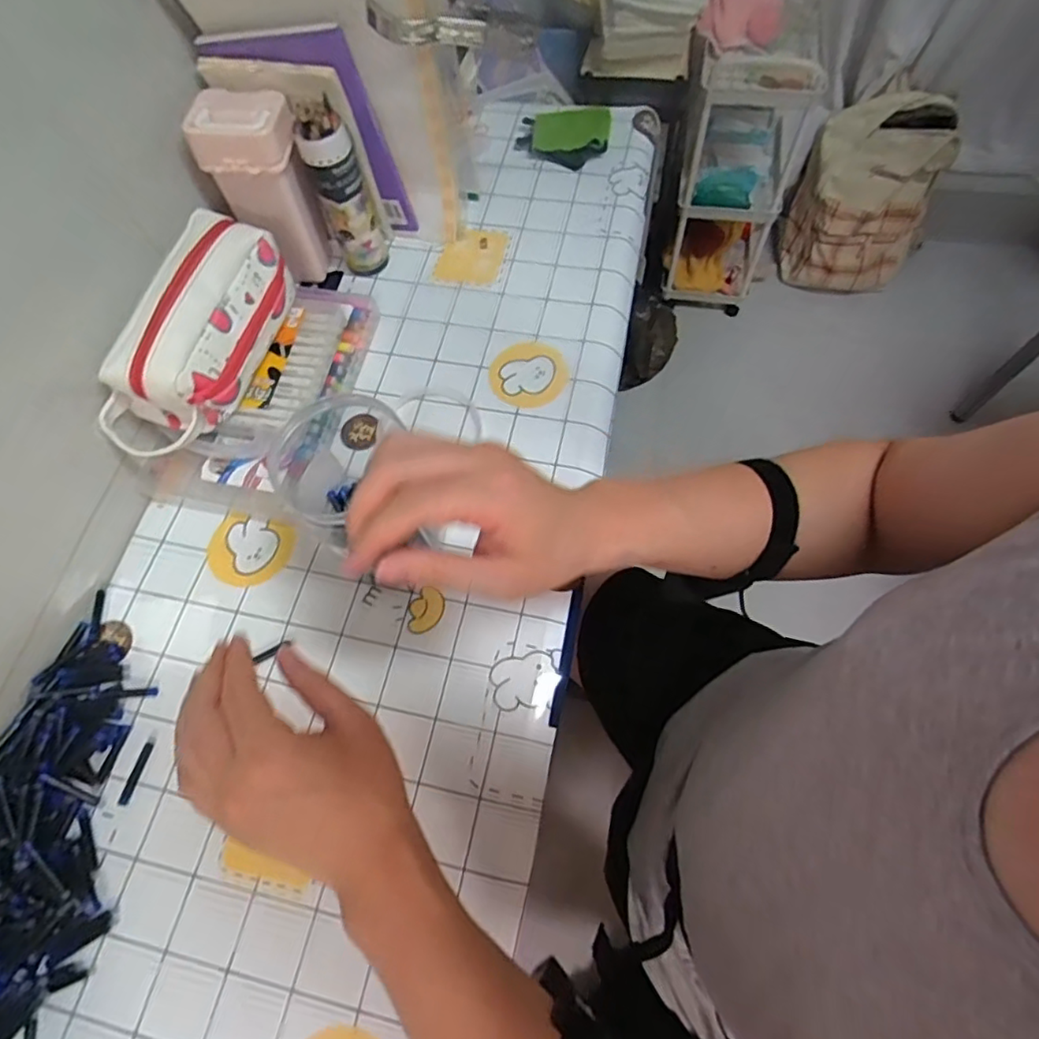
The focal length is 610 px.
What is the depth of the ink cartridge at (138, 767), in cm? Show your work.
Edge pixels: (153, 737), (121, 806)
Physical size ≈ 6.0 cm
Apparent size = √((153 - 121)² + (806 - 737)²) = 76 px
Distance from the camera = focal length · physical size / apparent size = 610 · 6.0 / 76 = 48.2 cm
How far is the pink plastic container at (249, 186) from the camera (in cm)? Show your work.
Edge pixels: (239, 91), (296, 282)
Physical size ≈ 19.7 cm
Apparent size = √((296 - 239)² + (282 - 91)²) = 199 px
Distance from the camera = focal length · physical size / apparent size = 610 · 19.7 / 199 = 60.4 cm
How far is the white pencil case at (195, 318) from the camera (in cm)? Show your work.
Edge pixels: (263, 229), (127, 455)
Physical size ≈ 22.8 cm
Apparent size = √((263 - 127)² + (455 - 229)²) = 264 px
Distance from the camera = focal length · physical size / apparent size = 610 · 22.8 / 264 = 52.7 cm
